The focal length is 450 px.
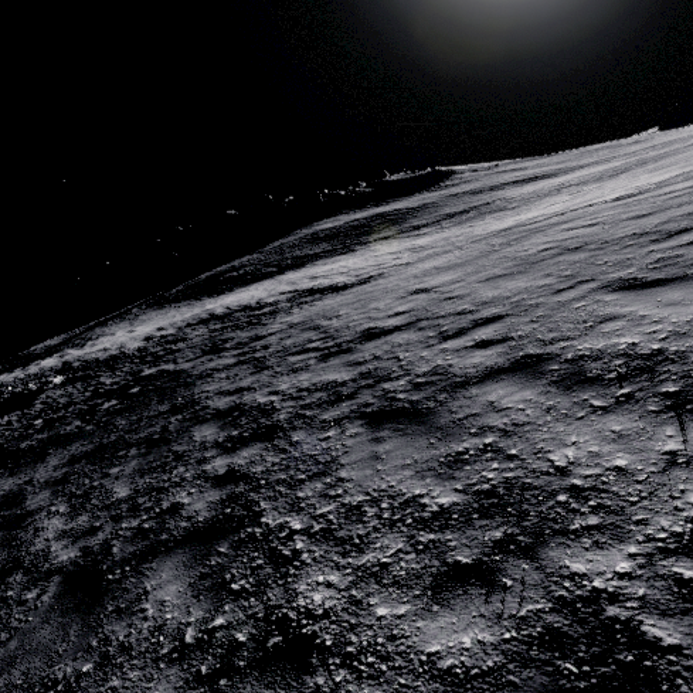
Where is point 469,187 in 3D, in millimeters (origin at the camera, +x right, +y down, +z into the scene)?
(15634, -20224, 56678)

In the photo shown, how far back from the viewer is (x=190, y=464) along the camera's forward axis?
24.2 feet

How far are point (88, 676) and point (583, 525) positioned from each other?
4.20m

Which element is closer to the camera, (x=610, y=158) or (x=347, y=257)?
(x=347, y=257)

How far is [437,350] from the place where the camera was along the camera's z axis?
7.34 meters

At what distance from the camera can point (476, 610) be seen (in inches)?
114

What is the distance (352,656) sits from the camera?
2.99m

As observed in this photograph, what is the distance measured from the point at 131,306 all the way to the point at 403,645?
170 feet

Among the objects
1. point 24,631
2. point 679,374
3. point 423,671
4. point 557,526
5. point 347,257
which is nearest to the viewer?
point 423,671

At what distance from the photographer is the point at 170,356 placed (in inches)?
758

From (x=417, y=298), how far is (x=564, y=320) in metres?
5.46

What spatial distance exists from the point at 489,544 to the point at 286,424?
4.31 metres

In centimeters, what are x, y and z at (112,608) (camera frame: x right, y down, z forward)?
(-236, 263, 470)

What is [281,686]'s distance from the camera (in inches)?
119

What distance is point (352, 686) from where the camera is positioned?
2.81 metres

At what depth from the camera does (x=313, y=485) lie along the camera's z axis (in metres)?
5.16

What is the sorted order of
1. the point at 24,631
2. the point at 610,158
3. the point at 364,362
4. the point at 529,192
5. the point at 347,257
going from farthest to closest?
the point at 610,158
the point at 529,192
the point at 347,257
the point at 364,362
the point at 24,631

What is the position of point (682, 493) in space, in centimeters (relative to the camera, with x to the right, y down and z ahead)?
(221, 96, 300)

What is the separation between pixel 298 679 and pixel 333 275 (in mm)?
23464

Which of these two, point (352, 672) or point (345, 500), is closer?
point (352, 672)

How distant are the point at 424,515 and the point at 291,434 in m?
3.17

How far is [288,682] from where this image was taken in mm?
3033

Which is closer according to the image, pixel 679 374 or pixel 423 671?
pixel 423 671
